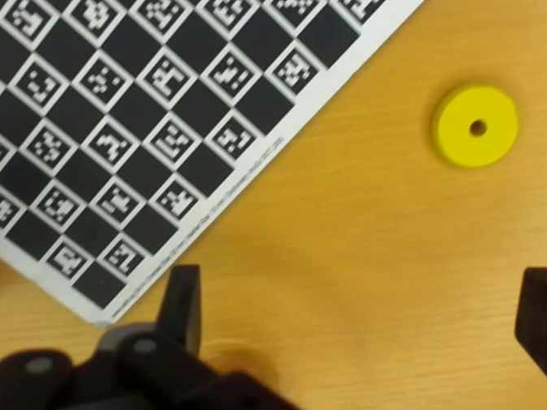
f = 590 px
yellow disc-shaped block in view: Y
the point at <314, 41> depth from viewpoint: 256 millimetres
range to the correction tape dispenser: Not in this picture
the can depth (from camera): Not in view
